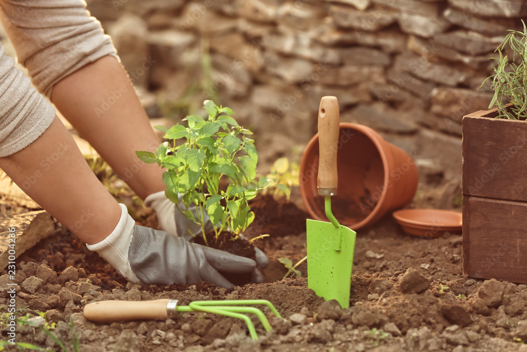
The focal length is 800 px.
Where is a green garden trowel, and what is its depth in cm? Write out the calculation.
Position in the image: (323, 232)
Edges: (326, 96), (329, 299)
Span in pixels = √((329 − 326)² + (299 − 96)²) = 203 px
Physical span ≈ 24.4 cm
Depth = focal length × physical span / span in pixels = 800 × 24.4 / 203 = 96.2 cm
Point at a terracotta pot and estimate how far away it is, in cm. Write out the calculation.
Position in the image: (360, 177)
Edges: (300, 182), (417, 173)
Span in pixels = √((417 − 300)² + (182 − 173)²) = 117 px
Physical span ≈ 18.6 cm
Depth = focal length × physical span / span in pixels = 800 × 18.6 / 117 = 127.2 cm
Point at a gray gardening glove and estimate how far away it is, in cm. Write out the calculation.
Position in the image: (166, 256)
Edges: (87, 245), (256, 275)
Span in pixels = √((256 − 87)² + (275 − 245)²) = 172 px
Physical span ≈ 22.2 cm
Depth = focal length × physical span / span in pixels = 800 × 22.2 / 172 = 103.3 cm
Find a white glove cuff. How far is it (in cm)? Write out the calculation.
Position in the image: (118, 246)
Edges: (119, 272), (120, 203)
Span in pixels = √((120 − 119)² + (272 − 203)²) = 69 px
Physical span ≈ 8.8 cm
Depth = focal length × physical span / span in pixels = 800 × 8.8 / 69 = 102.0 cm
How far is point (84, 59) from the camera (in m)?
1.113
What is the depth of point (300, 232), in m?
1.255
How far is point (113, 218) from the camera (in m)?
1.012
